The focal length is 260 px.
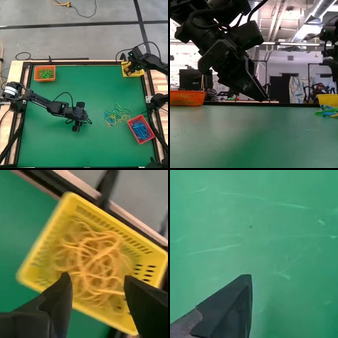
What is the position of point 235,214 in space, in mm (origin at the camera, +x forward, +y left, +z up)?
(162, 11, 24)

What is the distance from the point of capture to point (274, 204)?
0.161m

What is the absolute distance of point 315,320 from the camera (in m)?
0.133

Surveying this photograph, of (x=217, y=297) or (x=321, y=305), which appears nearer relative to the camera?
(x=217, y=297)

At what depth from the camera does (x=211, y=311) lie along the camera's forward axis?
0.244 feet

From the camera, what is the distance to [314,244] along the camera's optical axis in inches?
5.81

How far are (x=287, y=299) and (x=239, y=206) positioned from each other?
6.5 centimetres

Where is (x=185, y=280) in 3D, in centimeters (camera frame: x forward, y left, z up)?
(15.2, 3.8, -1.5)

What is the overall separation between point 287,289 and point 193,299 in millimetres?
51

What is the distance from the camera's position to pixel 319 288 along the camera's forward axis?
138 mm

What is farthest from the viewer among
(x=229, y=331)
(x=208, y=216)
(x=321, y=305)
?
(x=208, y=216)

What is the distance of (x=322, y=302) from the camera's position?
13.6cm

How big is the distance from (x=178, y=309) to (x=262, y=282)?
4.7cm

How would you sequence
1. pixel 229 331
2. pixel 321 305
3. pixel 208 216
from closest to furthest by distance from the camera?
pixel 229 331, pixel 321 305, pixel 208 216

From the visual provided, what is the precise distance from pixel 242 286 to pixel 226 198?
0.089 m

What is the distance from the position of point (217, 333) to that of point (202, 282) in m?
0.087

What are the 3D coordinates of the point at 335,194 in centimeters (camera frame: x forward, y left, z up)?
(15.7, -5.0, 3.6)

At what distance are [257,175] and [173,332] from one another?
12.9 centimetres

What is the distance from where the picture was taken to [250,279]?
104 millimetres

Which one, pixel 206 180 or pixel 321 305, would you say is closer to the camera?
pixel 321 305

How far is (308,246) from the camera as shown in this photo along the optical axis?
0.148 meters

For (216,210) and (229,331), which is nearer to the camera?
(229,331)

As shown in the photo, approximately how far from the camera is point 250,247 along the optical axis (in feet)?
0.501
